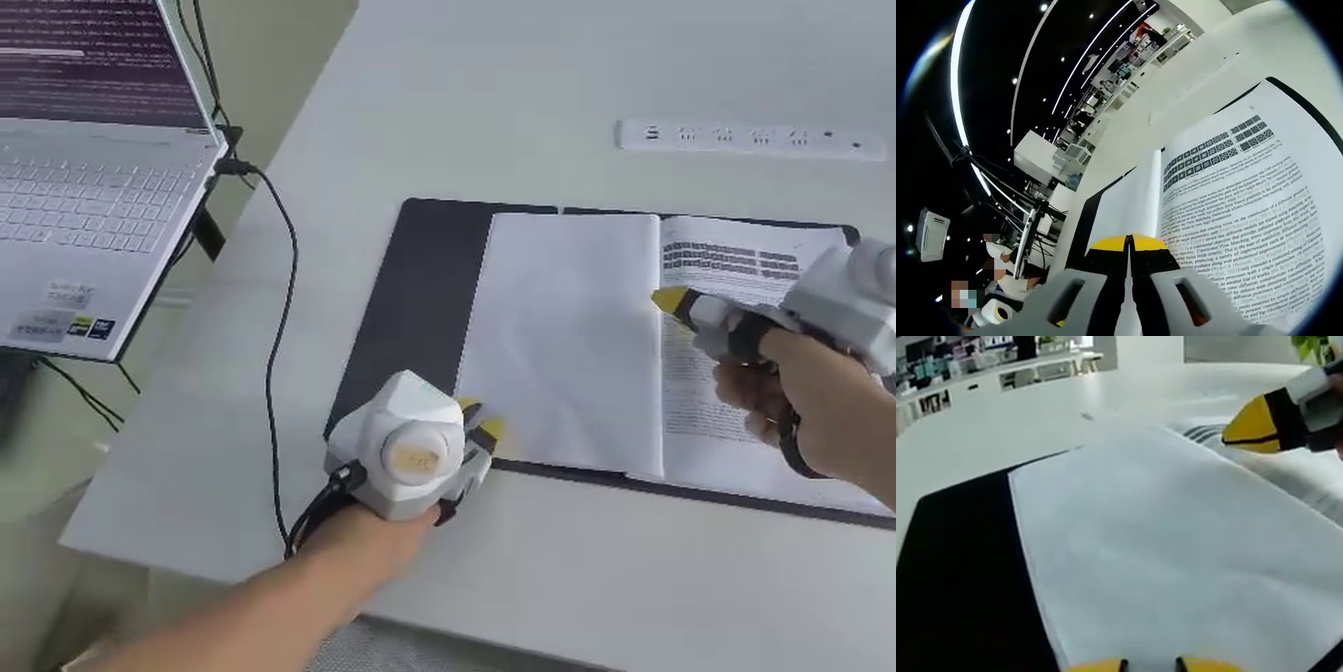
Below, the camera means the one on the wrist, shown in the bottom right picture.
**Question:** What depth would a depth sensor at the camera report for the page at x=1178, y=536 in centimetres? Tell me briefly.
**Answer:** 18.7 cm or so.

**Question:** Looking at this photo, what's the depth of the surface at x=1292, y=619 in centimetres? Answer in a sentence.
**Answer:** I'd estimate 12.1 cm.

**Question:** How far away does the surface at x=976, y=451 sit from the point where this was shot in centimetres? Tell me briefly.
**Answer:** Close to 40.1 cm.

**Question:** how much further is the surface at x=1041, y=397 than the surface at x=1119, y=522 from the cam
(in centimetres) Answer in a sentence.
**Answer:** Depth difference is 48.9 cm.

